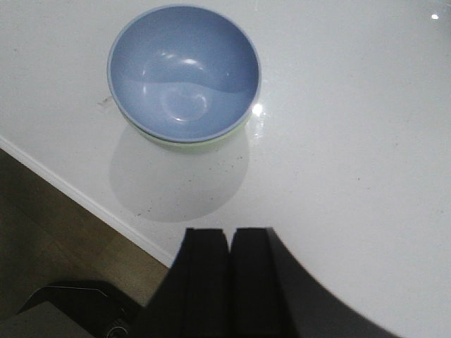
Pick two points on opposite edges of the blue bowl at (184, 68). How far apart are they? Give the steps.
True span: about 13.4 cm
Opposite edges: (108, 74), (259, 74)
Span in the image = 259 - 108 = 151 px
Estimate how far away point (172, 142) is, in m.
0.301
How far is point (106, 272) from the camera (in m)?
1.013
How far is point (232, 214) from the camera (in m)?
0.334
